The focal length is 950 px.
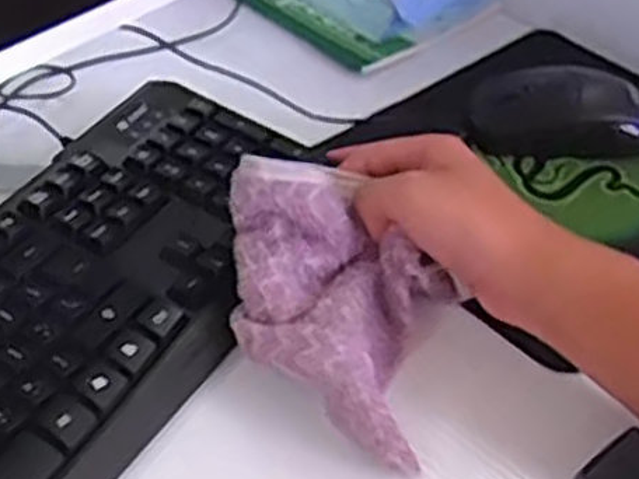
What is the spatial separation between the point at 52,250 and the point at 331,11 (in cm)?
30.4

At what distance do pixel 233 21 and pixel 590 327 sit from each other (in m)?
0.366

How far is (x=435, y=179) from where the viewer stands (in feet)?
1.516

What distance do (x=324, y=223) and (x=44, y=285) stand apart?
139 mm

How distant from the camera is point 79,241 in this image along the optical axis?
0.476 m

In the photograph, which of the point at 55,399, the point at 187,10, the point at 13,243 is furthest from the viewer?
the point at 187,10

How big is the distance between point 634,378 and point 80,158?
300 millimetres

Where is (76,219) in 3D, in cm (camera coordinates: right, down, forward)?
(-12.7, -1.1, 48.6)

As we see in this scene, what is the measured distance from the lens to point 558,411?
482 mm

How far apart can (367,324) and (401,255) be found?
0.123 feet

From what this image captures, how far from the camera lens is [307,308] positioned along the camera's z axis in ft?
1.476

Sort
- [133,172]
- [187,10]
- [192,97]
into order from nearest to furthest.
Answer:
1. [133,172]
2. [192,97]
3. [187,10]

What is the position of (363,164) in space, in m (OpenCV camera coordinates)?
(0.021, -0.038, 0.509)

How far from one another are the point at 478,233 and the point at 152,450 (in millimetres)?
175

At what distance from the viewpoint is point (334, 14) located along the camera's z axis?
2.242ft

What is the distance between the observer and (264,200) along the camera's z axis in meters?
0.457

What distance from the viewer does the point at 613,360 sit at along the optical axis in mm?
433

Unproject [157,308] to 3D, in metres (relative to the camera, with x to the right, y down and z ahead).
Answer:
(-0.079, 0.033, 0.454)

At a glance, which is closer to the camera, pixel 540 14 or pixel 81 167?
pixel 81 167

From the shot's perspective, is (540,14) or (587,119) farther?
(540,14)

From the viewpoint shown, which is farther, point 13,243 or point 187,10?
point 187,10

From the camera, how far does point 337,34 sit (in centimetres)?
68.3

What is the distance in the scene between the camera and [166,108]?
0.566 metres
